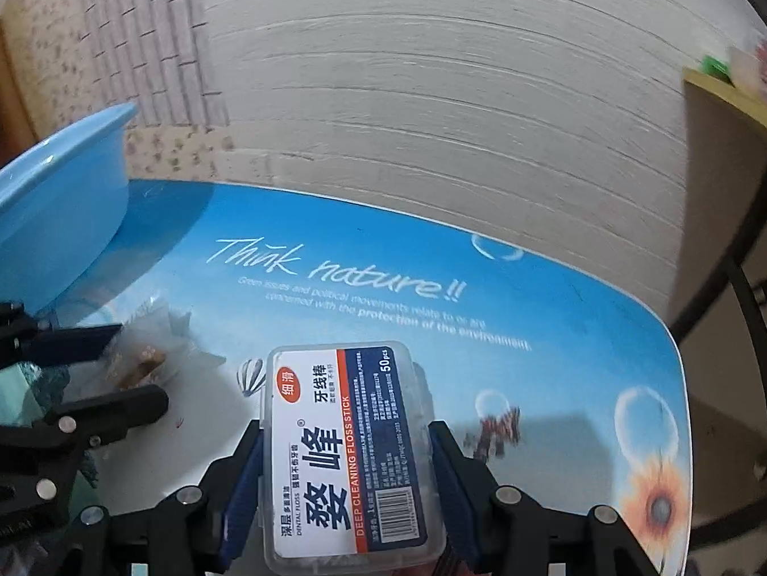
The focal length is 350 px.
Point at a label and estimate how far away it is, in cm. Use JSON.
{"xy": [347, 494], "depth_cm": 9.3}
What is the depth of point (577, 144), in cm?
41.1
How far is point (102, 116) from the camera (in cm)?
22.8
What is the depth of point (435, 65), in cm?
42.9
